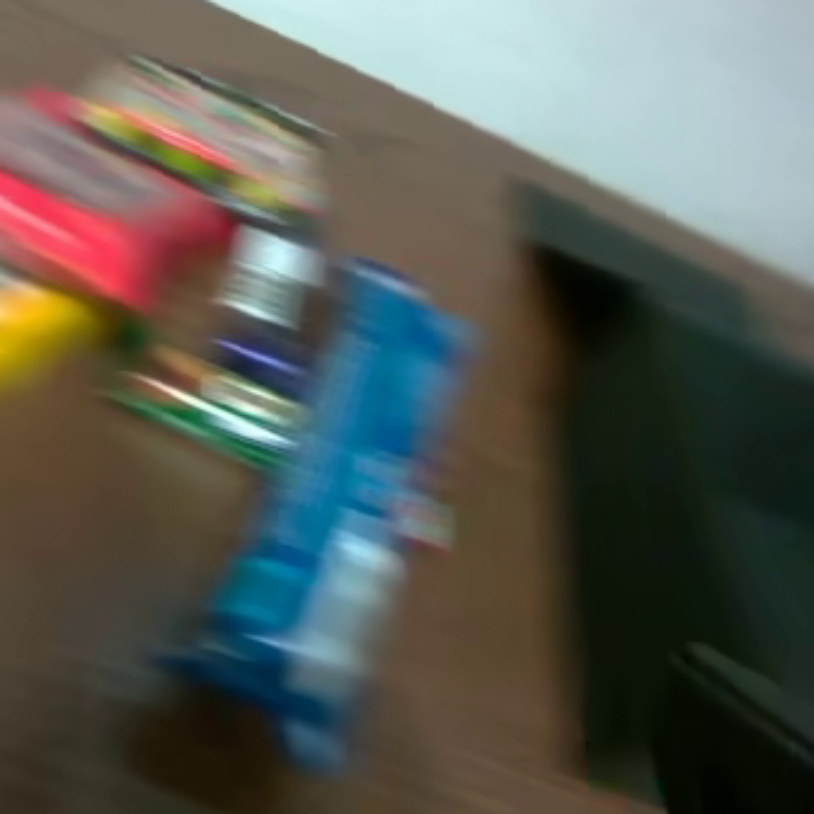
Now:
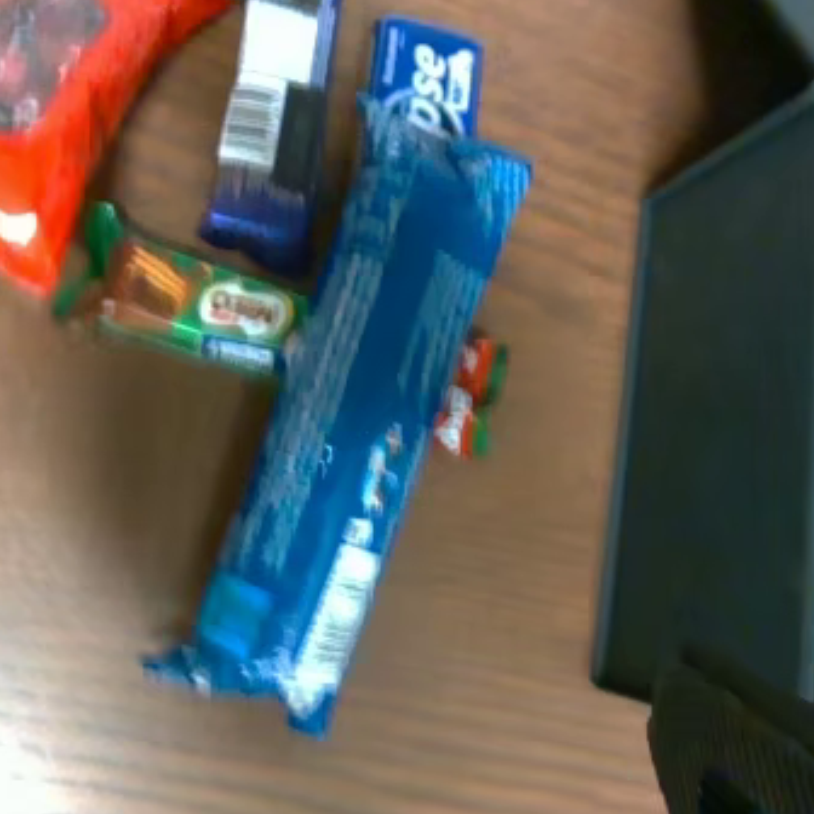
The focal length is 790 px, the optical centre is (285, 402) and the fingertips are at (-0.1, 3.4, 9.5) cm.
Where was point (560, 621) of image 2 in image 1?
[534, 718]
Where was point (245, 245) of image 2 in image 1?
[248, 368]
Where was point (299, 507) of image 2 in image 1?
[321, 498]
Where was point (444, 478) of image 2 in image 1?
[426, 572]
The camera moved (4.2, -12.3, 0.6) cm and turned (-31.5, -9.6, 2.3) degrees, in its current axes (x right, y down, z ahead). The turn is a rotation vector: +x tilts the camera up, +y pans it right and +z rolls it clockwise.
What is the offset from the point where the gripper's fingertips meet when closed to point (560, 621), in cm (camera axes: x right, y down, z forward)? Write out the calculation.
Match in image 1: (534, 718)
Lens distortion: small
Without the rotation = (534, 718) rotated by (31.5, 9.6, -2.3) degrees = (676, 259)
Shift in y = 259 - 621 = -362 px
Pixels from centre = 259 - 402 = -143 px
Depth = (focal length * move down - pixels from centre * move ahead) / shift = (790 * (-12.3) - (-143) * 0.6) / (-362) = (-9717 - (-85.8)) / (-362) = -9631.2 / (-362) = 26.6 cm
Right of the camera = (x - centre x) * depth / focal length = (560 - 285) * 26.6 / 790 = 9.3 cm
Down from the camera = (y - centre y) * depth / focal length = (621 - 402) * 26.6 / 790 = 7.4 cm
Offset = (right, down, depth) - fingertips = (9.3, 7.4, 26.6) - (-0.1, 3.4, 9.5) = (9.4, 4.0, 17.1) cm
Between the fingers? no
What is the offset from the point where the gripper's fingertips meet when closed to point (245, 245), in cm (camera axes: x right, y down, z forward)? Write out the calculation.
Match in image 1: (248, 368)
Lens distortion: small
Without the rotation = (248, 368) rotated by (31.5, 9.6, -2.3) degrees = (379, -134)
Shift in y = -134 - 245 = -379 px
Pixels from centre = -134 - 402 = -536 px
Depth = (focal length * move down - pixels from centre * move ahead) / shift = (790 * (-12.3) - (-536) * 0.6) / (-379) = (-9717 - (-321.6)) / (-379) = -9395.4 / (-379) = 24.8 cm
Right of the camera = (x - centre x) * depth / focal length = (245 - 285) * 24.8 / 790 = -1.3 cm
Down from the camera = (y - centre y) * depth / focal length = (245 - 402) * 24.8 / 790 = -4.9 cm
Offset = (right, down, depth) - fingertips = (-1.3, -4.9, 24.8) - (-0.1, 3.4, 9.5) = (-1.2, -8.3, 15.3) cm
Between the fingers? no
